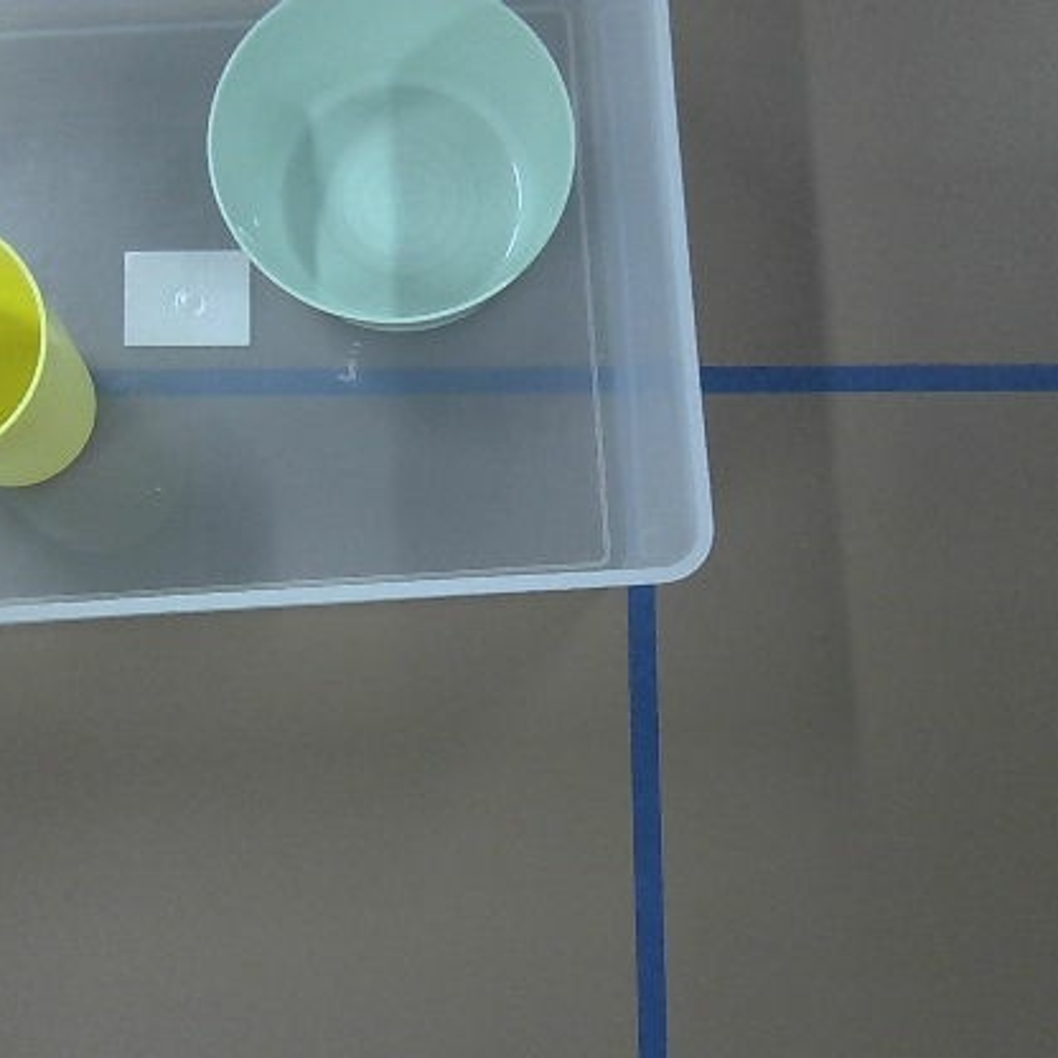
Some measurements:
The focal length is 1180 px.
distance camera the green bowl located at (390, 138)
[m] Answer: About 0.43 metres
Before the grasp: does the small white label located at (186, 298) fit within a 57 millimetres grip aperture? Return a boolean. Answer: True
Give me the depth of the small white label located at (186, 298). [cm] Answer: About 42 centimetres
